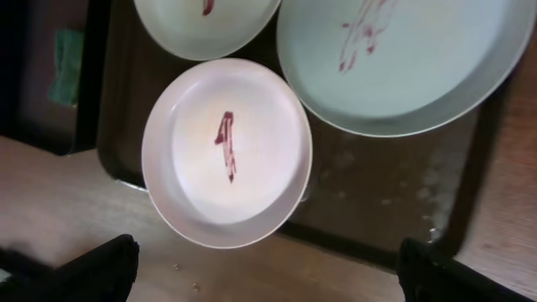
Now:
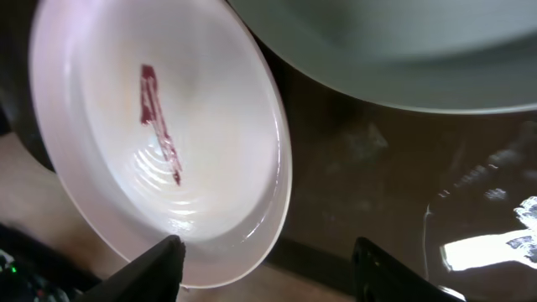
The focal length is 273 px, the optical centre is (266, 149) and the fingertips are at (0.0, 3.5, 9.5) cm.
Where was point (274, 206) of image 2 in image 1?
[296, 192]
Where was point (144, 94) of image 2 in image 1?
[222, 127]
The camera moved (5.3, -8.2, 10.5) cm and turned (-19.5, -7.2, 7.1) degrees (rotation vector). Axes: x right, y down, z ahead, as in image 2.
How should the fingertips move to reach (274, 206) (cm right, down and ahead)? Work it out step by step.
Same point in image 1: (296, 192)
Lens distortion: small
With the camera's turn undone = (296, 192) rotated by (19.5, 7.2, -7.1) degrees = (331, 92)
Disparity in y = 92 - 206 = -114 px
Pixels from centre = 92 - 149 = -57 px
Depth = (focal length * move down - pixels from centre * move ahead) / disparity = (273 * (-8.2) - (-57) * 10.5) / (-114) = (-2238.6 - (-598.5)) / (-114) = -1640.1 / (-114) = 14.4 cm
Right of the camera = (x - centre x) * depth / focal length = (274 - 266) * 14.4 / 273 = 0.4 cm
Down from the camera = (y - centre y) * depth / focal length = (206 - 149) * 14.4 / 273 = 3.0 cm
Offset = (right, down, depth) - fingertips = (0.4, 3.0, 14.4) - (0.0, 3.5, 9.5) = (0.4, -0.5, 4.9) cm
Between the fingers? no
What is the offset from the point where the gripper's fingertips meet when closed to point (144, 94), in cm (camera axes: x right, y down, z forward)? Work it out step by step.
Same point in image 1: (222, 127)
Lens distortion: small
With the camera's turn undone = (222, 127) rotated by (19.5, 7.2, -7.1) degrees = (246, 32)
Disparity in x = 246 - 144 = 102 px
Pixels from centre = 246 - 266 = -20 px
Depth = (focal length * move right - pixels from centre * move ahead) / disparity = (273 * 5.3 - (-20) * 10.5) / 102 = (1446.9 - (-210)) / 102 = 1656.9 / 102 = 16.2 cm
Right of the camera = (x - centre x) * depth / focal length = (144 - 266) * 16.2 / 273 = -7.2 cm
Down from the camera = (y - centre y) * depth / focal length = (94 - 149) * 16.2 / 273 = -3.3 cm
Offset = (right, down, depth) - fingertips = (-7.2, -3.3, 16.2) - (0.0, 3.5, 9.5) = (-7.2, -6.8, 6.7) cm
Between the fingers? no
